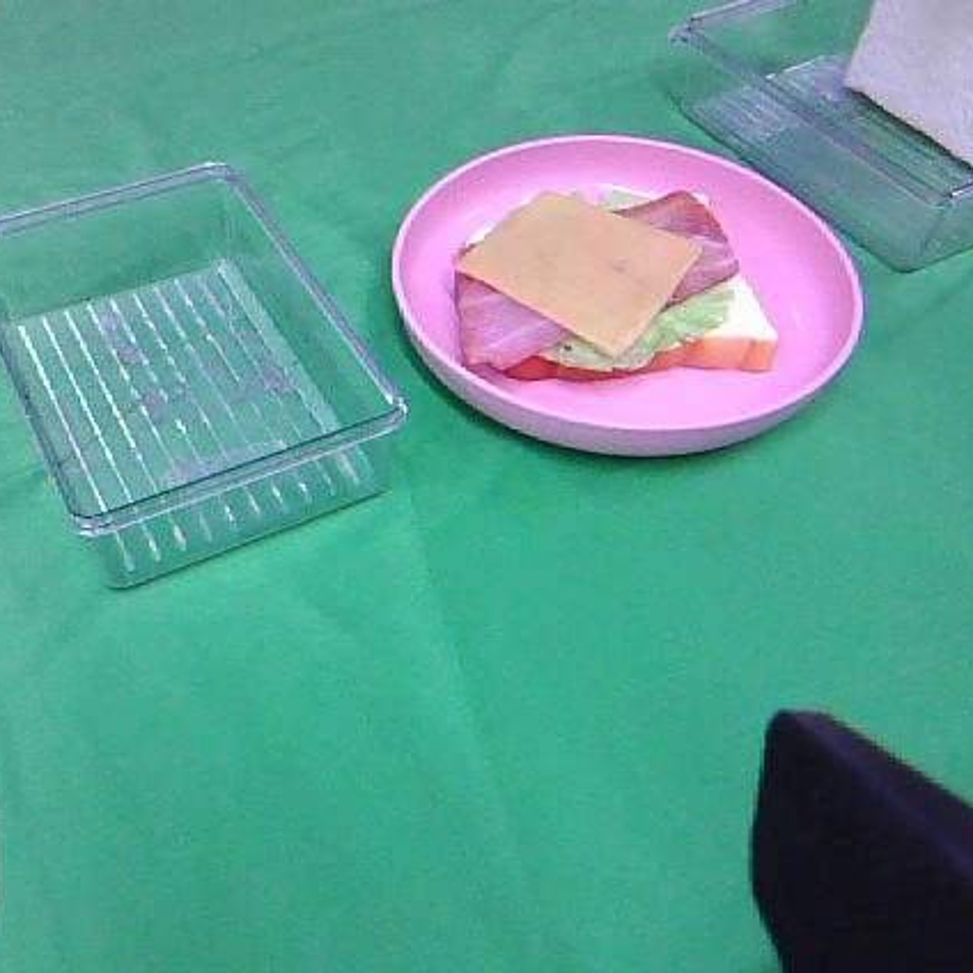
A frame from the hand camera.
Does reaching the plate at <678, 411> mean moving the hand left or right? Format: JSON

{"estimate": "right"}

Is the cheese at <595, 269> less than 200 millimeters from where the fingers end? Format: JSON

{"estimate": false}

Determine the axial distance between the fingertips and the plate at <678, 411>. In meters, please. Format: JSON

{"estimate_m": 0.375}

